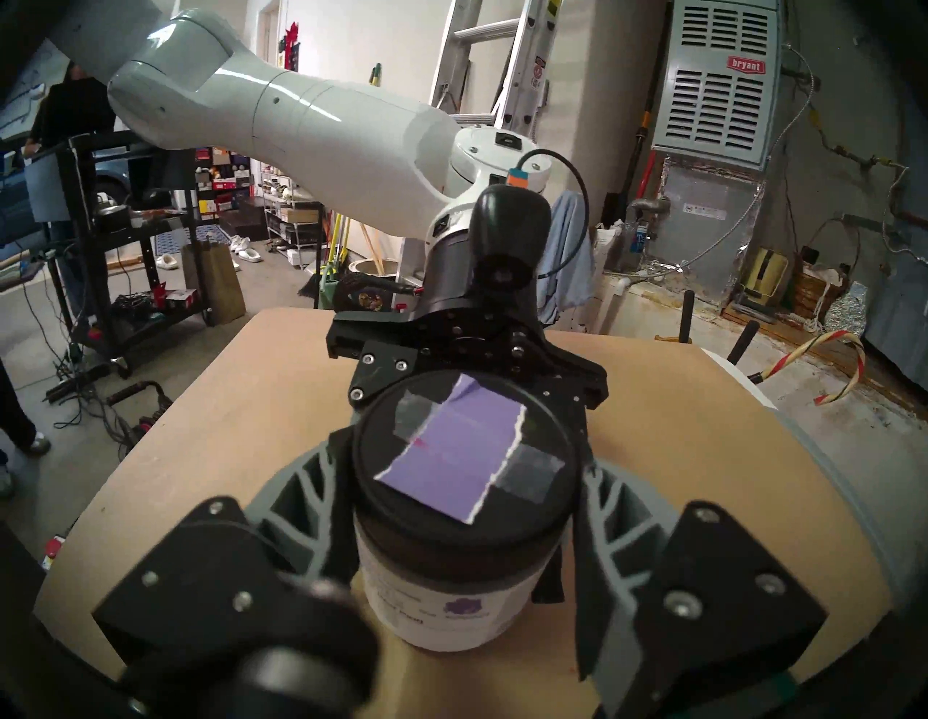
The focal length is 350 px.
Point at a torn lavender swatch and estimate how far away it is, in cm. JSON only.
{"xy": [452, 456], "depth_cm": 10.0}
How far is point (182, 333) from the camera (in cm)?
176.8
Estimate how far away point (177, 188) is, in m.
1.54
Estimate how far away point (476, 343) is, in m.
0.17
